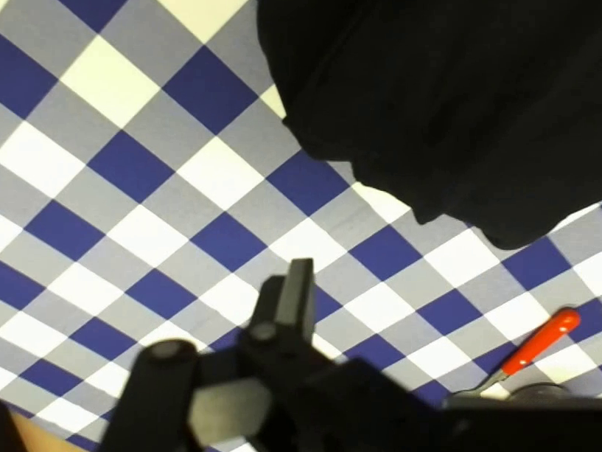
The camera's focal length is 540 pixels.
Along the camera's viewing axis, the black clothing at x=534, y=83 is 29.6 centimeters out.
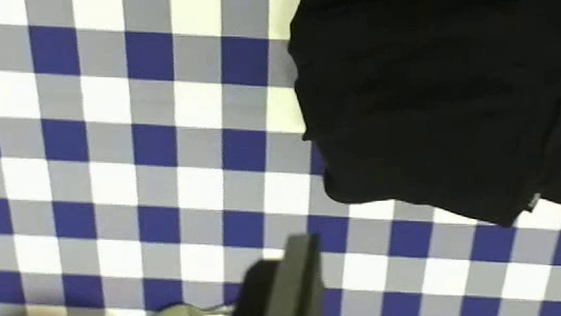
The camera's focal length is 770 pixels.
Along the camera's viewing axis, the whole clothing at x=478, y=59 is 63.4 centimeters out.
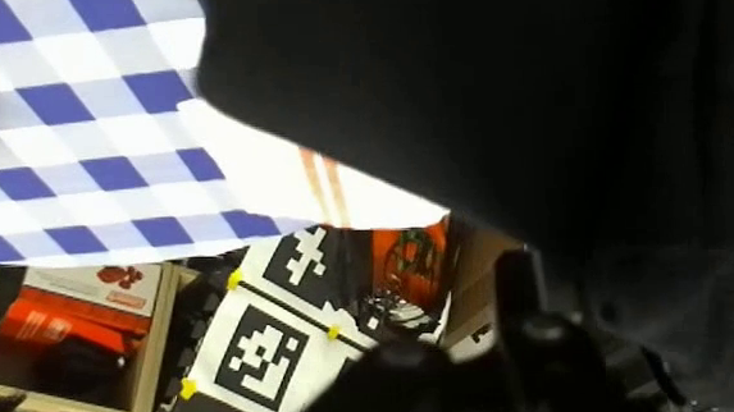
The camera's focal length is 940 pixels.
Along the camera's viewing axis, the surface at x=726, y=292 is 14.9 centimeters out.
